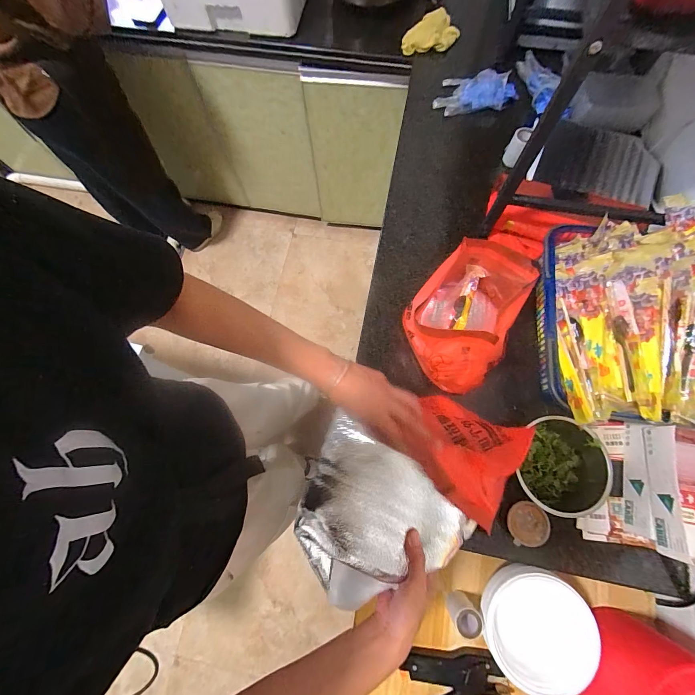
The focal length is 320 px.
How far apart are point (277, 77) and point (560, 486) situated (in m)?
1.281

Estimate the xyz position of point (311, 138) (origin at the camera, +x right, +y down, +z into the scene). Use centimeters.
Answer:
(-12.5, -72.8, 110.4)

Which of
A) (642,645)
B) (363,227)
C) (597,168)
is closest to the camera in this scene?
(642,645)

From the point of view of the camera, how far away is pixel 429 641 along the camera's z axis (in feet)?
1.725

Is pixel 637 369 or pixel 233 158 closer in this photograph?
pixel 637 369

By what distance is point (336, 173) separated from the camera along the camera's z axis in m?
1.222

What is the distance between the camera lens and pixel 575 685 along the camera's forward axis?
0.452 metres

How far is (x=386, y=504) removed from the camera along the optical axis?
395mm

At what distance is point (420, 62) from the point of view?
2.818 feet

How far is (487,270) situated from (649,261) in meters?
0.245

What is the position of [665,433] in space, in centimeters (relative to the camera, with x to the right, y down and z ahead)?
(48.0, 13.1, 48.0)

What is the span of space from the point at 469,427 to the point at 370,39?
1.235 meters

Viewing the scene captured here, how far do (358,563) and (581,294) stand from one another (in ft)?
1.789

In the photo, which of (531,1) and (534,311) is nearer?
(534,311)

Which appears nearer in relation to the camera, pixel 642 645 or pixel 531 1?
pixel 642 645

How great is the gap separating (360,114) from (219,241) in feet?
2.872

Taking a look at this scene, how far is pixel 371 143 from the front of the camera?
1063mm

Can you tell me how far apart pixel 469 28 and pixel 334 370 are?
1.037 m

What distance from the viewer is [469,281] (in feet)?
1.845

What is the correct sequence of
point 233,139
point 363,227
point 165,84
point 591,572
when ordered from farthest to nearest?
point 363,227 → point 233,139 → point 165,84 → point 591,572

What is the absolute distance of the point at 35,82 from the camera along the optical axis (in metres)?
0.806

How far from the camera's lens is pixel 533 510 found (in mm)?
506

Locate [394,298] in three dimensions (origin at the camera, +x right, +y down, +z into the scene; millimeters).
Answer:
(95, -99, 646)
